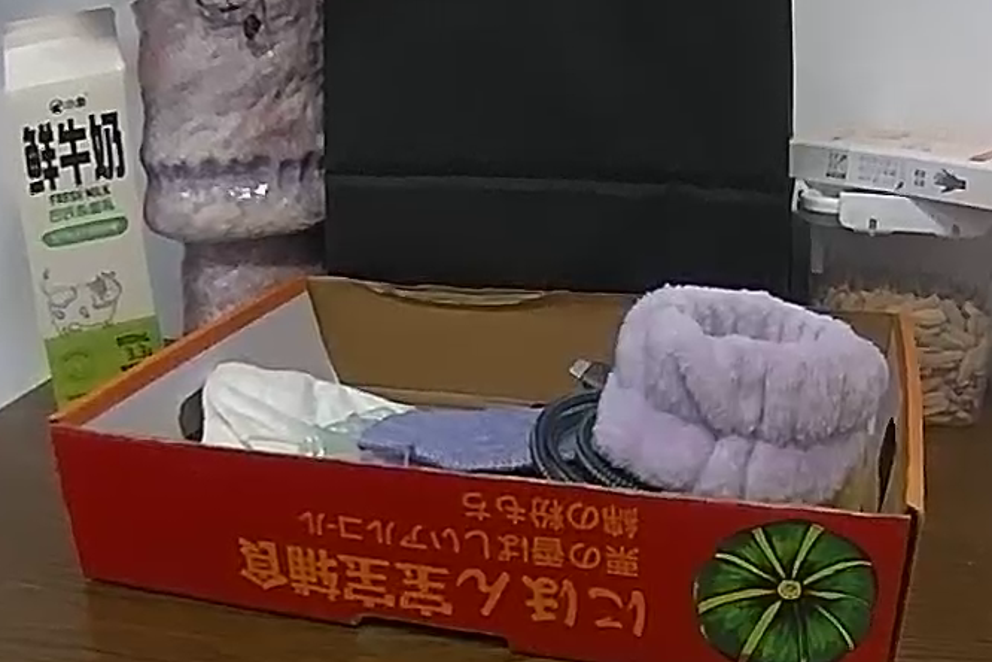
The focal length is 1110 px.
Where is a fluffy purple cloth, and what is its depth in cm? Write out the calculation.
Position in the image: (735, 394)
Opposite edges: (612, 374), (881, 419)
Apparent span = √((881 − 612)² + (419 − 374)²) = 273 px
True span ≈ 8.9 cm
Depth = focal length × true span ÷ apparent span = 1110 × 8.9 ÷ 273 = 36.2 cm
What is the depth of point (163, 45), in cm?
56.2
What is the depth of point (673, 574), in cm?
35.2
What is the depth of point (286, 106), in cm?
58.2
